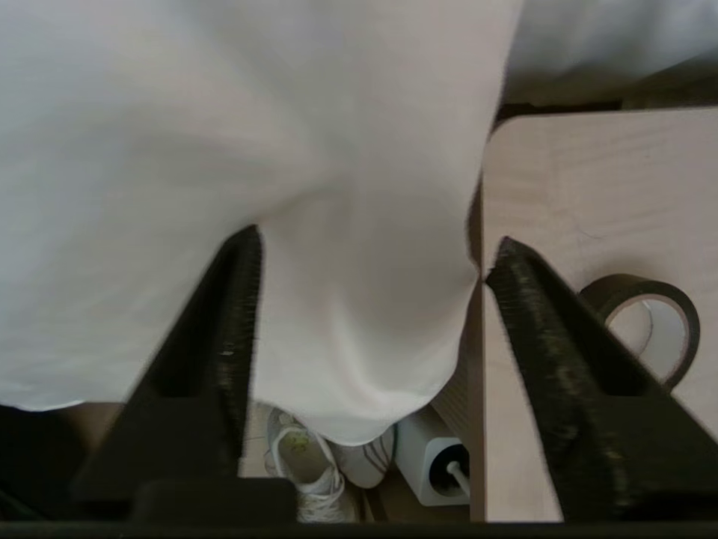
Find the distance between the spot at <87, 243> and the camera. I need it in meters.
Roughly 0.155 m

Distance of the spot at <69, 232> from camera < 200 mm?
Yes

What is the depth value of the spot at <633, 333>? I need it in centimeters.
Roughly 22.7 cm

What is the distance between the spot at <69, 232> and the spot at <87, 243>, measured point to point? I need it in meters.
Roughly 0.007 m

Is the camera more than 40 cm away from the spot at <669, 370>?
No

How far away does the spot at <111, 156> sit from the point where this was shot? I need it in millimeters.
Roughly 149 mm

